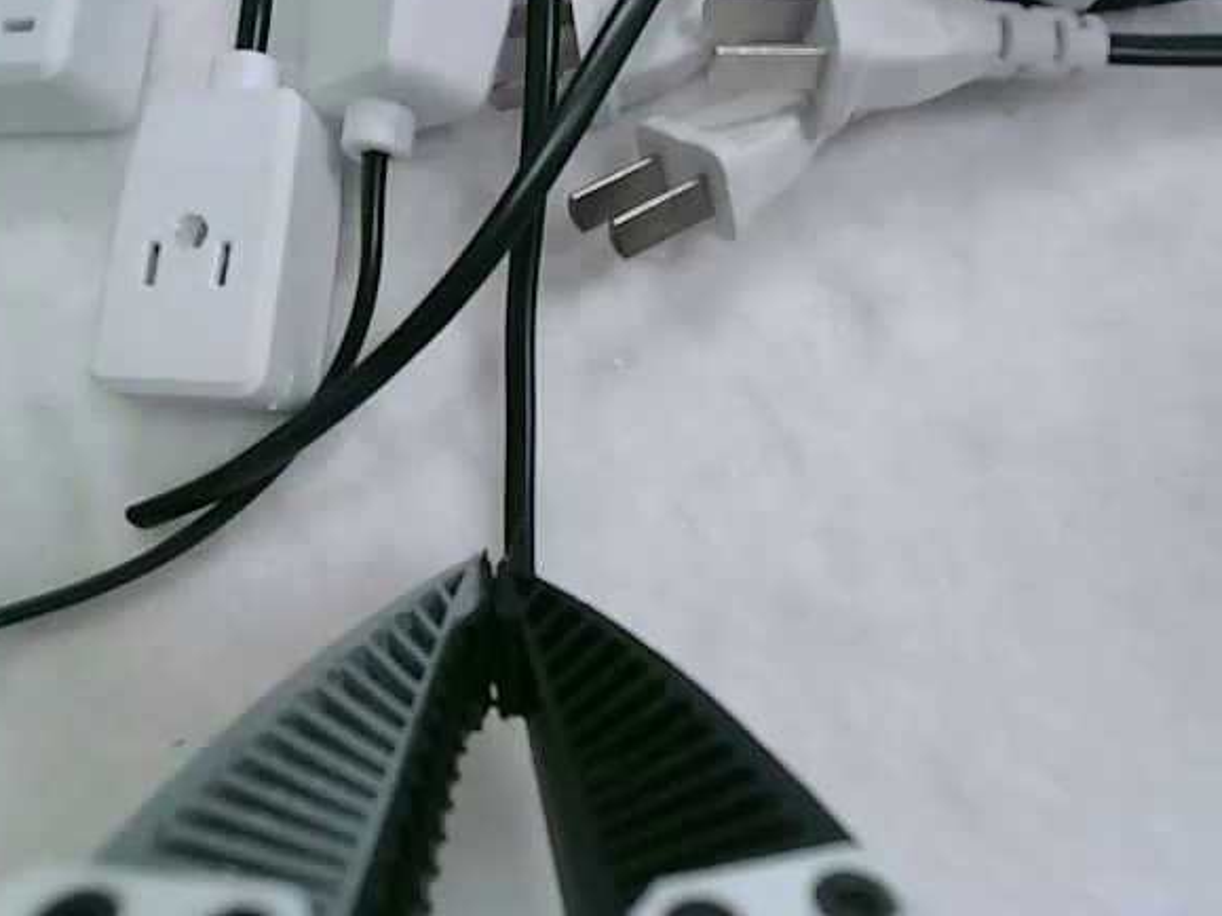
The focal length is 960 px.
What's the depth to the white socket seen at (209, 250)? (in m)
0.126 m from the camera.
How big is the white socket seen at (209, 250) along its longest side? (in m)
Approximately 0.049 m.
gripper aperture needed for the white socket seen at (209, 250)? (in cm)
I'd estimate 2.9 cm.
